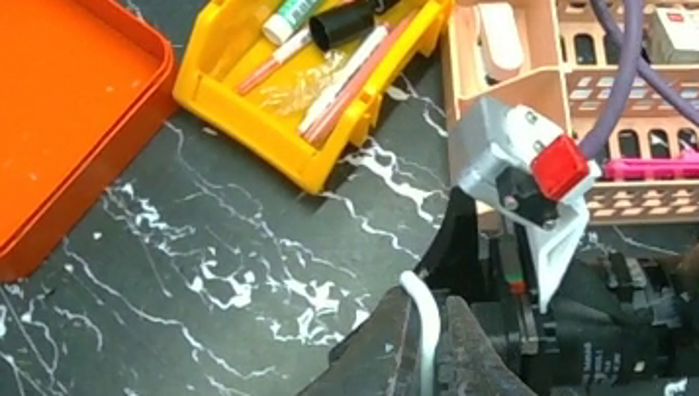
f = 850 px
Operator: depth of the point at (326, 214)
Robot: 23.4in from the camera.
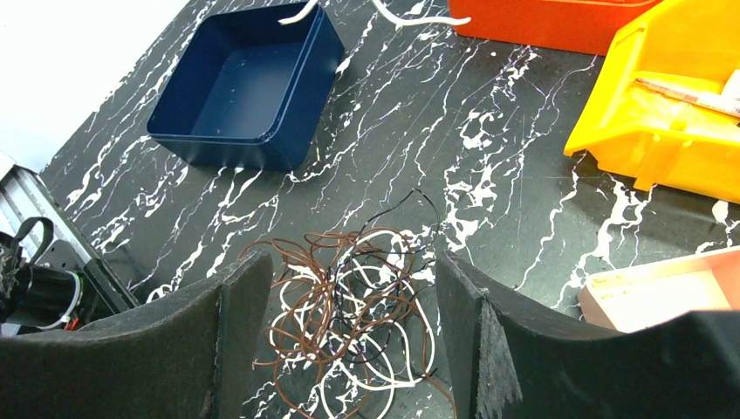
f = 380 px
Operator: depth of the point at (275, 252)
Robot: 14.5in from the camera.
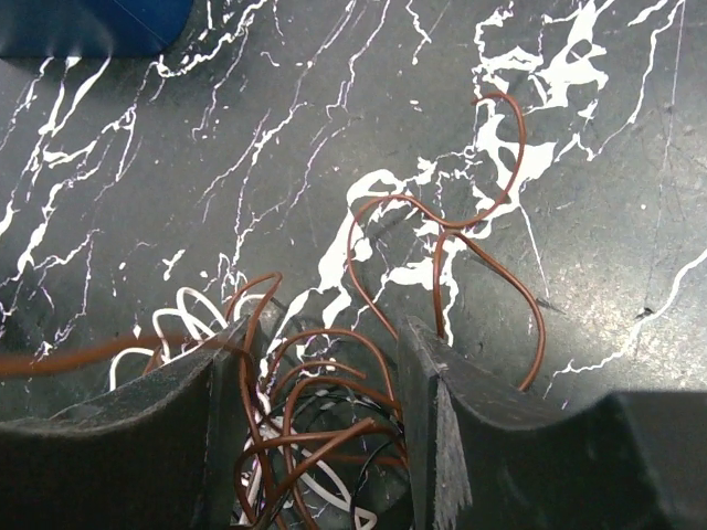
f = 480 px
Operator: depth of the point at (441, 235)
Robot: 6.6in from the camera.
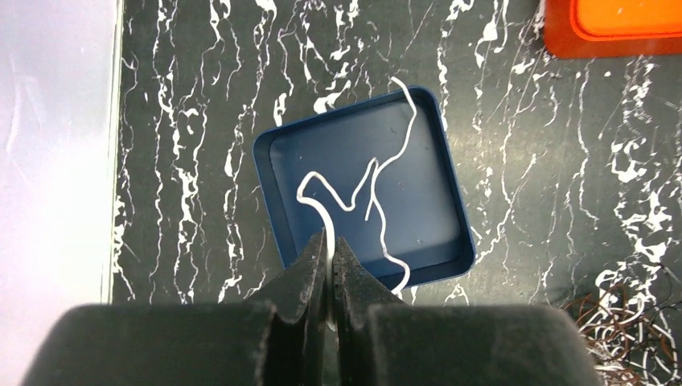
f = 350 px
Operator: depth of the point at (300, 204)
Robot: 15.7in from the camera.
